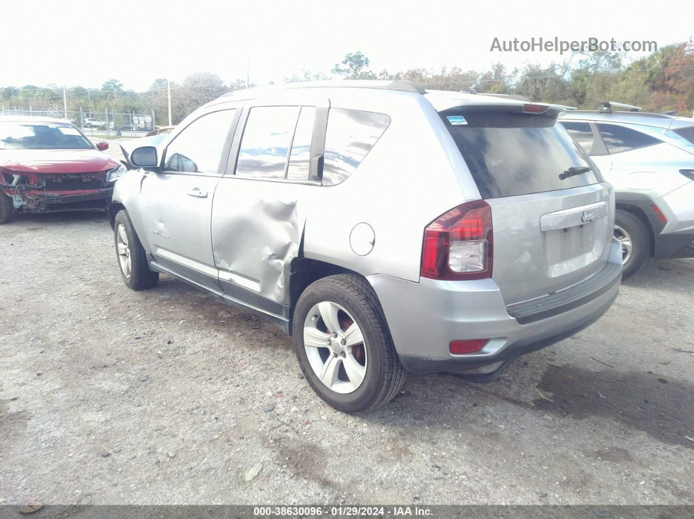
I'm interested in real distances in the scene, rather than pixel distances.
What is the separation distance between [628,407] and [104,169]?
8.01 m

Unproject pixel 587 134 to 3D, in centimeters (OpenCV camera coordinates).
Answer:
(287, -150, 621)

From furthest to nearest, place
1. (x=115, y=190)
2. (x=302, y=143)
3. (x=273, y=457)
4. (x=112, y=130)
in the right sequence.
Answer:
(x=112, y=130), (x=115, y=190), (x=302, y=143), (x=273, y=457)

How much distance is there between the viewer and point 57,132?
9.39 m

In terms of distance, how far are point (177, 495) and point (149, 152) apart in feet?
9.59

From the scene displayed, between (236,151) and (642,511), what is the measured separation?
10.5ft

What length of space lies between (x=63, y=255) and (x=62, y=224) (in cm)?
226

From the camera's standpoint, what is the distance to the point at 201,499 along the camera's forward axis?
8.12ft

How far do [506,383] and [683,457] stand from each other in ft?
3.53

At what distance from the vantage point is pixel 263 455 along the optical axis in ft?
9.14

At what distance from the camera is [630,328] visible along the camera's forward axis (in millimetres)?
4574

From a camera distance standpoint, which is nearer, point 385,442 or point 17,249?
point 385,442

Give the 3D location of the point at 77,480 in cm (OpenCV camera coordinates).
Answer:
(-133, 109, 258)

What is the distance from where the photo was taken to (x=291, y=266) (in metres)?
3.21

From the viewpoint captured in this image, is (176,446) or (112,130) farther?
(112,130)

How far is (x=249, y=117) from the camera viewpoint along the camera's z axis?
12.2 feet

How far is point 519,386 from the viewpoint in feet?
11.6

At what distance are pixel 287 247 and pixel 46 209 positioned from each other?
6.45 metres

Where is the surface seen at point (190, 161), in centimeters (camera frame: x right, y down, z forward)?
(-126, -79, 418)

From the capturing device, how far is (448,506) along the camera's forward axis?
8.00 ft

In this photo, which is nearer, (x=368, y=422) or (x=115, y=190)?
(x=368, y=422)

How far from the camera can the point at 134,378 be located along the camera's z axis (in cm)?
356

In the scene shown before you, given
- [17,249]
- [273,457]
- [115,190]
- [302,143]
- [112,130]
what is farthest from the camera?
[112,130]
